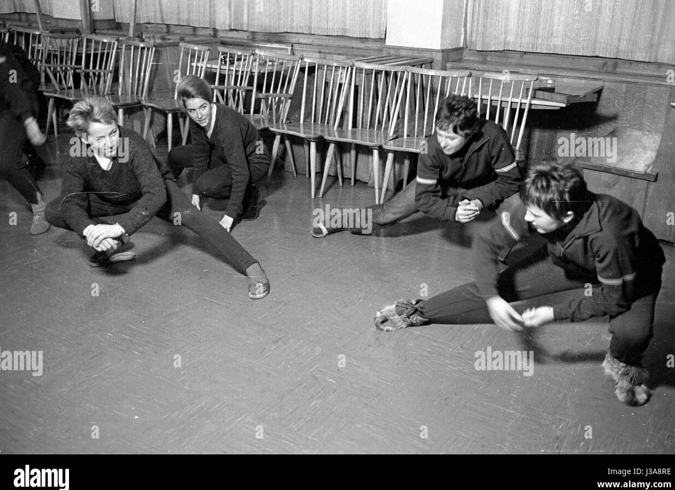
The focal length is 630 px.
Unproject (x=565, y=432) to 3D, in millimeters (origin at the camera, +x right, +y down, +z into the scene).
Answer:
(784, 648, 2152)

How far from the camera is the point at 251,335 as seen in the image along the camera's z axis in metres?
2.88

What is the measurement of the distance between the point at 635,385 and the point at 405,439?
797mm

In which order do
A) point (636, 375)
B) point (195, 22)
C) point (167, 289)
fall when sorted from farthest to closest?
point (195, 22) > point (167, 289) > point (636, 375)

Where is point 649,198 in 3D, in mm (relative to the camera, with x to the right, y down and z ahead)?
(1176, -176, 2352)

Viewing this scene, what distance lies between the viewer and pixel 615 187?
189cm

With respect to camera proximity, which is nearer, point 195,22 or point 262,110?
point 262,110

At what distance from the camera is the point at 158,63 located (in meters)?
5.99

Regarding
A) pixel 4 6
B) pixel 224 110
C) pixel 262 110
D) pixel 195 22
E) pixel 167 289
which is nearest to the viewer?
pixel 167 289

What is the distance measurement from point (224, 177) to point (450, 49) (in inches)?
83.7

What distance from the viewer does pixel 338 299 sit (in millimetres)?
3149

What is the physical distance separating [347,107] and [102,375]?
123 inches

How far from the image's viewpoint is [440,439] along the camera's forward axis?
218 centimetres

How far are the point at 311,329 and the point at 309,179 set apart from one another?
2417mm

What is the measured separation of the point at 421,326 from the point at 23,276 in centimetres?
217

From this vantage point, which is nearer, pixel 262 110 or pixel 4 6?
pixel 262 110

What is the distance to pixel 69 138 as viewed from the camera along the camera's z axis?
6.02m

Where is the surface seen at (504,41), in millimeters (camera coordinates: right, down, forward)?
(1304, -1593, 4884)

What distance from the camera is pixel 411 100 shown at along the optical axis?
16.0 feet

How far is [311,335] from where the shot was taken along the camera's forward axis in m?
2.85

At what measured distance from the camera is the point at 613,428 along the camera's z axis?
6.96ft

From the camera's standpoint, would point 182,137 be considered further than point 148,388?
Yes
